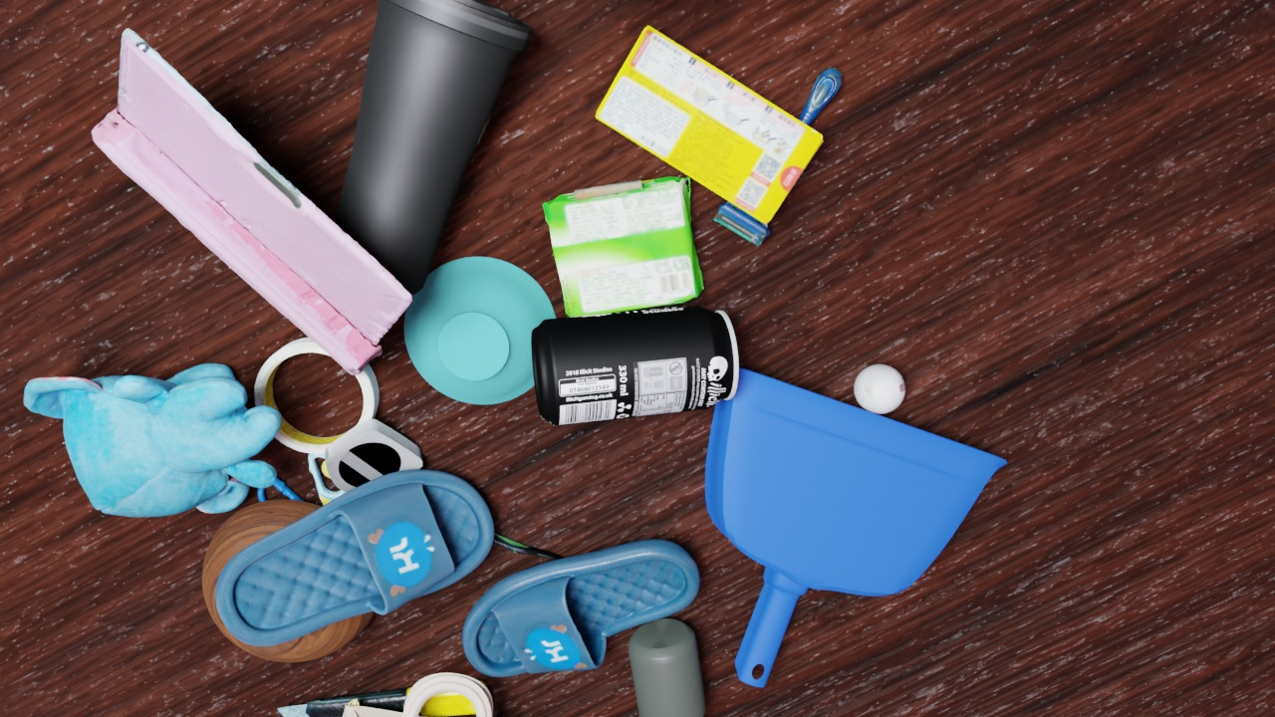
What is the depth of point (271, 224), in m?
0.593
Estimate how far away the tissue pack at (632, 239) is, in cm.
69.8
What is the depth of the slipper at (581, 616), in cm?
75.9
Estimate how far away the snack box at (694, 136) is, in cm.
67.0
